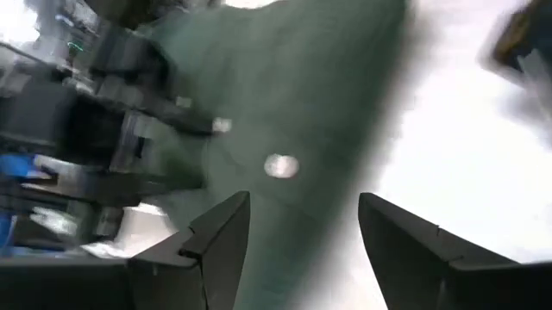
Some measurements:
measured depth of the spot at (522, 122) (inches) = 4.0
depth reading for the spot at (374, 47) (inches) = 6.3
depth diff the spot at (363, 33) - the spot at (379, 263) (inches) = 2.9
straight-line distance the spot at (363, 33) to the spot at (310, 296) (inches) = 6.0
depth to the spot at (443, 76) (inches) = 5.2
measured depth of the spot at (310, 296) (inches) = 5.8
